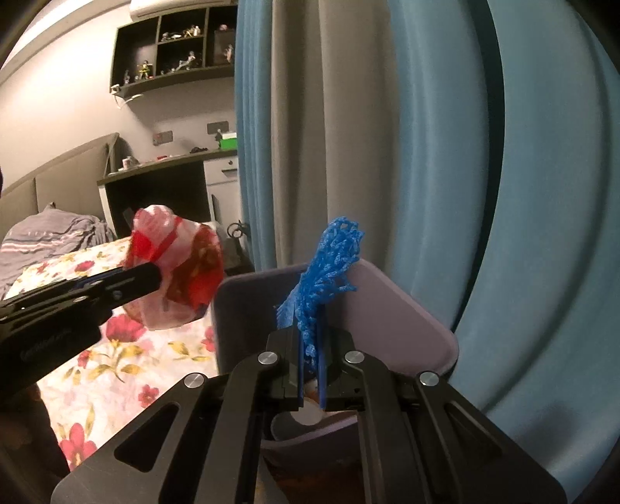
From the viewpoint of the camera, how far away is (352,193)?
33.6cm

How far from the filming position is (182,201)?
138.9 centimetres

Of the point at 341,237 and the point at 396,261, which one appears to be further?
the point at 396,261

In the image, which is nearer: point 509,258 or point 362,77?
point 509,258

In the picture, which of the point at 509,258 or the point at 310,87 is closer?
the point at 509,258

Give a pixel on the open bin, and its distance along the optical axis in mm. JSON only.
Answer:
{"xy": [407, 322], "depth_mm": 271}

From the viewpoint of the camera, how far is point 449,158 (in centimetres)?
18.3

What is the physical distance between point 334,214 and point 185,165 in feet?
4.151

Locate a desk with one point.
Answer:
(163,171)

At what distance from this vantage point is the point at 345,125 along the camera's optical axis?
29.6 centimetres

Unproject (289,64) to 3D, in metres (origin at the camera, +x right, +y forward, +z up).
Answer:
(-0.032, 0.314, 0.324)

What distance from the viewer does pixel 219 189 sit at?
1308 mm

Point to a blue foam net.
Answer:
(329, 268)

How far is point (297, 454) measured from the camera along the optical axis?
0.425 ft

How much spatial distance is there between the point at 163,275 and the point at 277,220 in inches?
15.34

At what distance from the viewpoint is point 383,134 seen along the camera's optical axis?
0.279 m

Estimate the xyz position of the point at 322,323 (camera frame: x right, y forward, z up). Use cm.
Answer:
(0.6, 9.9, -3.0)

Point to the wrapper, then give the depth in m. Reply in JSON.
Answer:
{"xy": [178, 275], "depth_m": 0.135}

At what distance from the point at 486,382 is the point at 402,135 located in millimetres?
299

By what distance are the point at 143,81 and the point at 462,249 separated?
1901 mm

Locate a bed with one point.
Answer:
(50, 233)

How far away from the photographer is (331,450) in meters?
0.146
